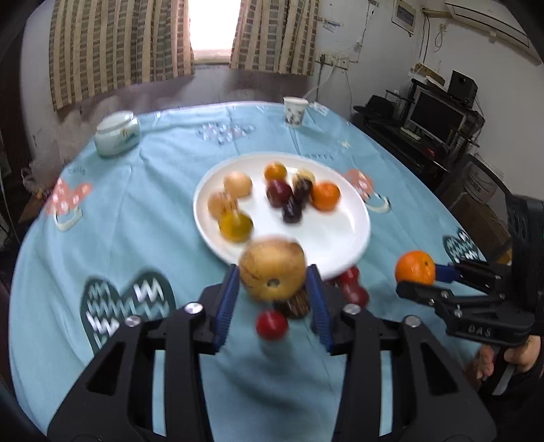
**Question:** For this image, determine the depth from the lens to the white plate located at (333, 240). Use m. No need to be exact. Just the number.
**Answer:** 0.29

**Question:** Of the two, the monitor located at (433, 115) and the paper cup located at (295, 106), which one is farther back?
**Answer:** monitor

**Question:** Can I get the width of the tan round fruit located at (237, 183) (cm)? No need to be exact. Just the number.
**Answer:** 4

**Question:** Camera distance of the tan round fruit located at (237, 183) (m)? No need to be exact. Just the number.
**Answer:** 0.31

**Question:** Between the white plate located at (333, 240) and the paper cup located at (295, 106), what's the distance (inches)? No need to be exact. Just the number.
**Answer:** 17

